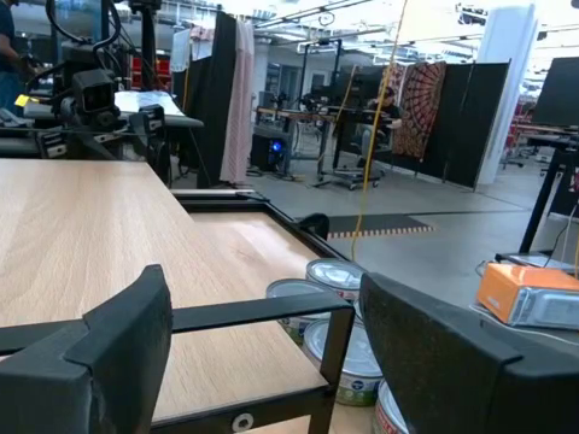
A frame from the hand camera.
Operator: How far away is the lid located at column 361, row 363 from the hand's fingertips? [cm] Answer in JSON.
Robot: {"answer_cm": 26.3}
